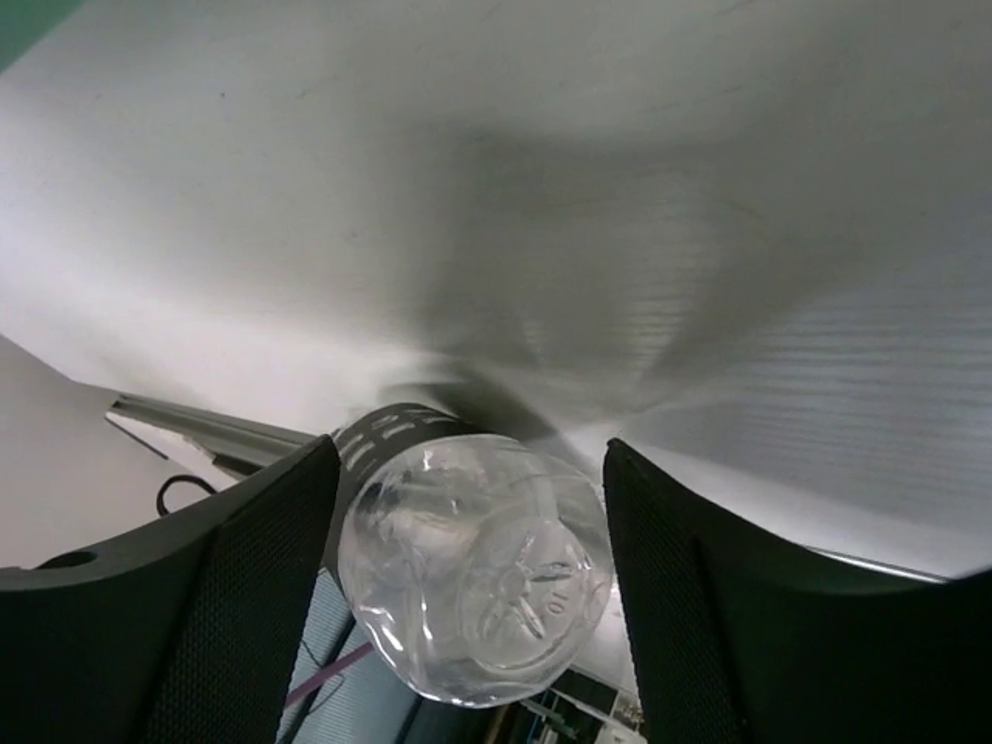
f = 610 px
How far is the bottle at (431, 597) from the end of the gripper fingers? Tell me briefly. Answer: roughly 3.6 cm
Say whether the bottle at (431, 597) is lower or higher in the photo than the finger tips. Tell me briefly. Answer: The bottle at (431, 597) is lower in the photo.
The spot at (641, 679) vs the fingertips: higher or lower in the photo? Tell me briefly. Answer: The spot at (641, 679) is lower in the photo.
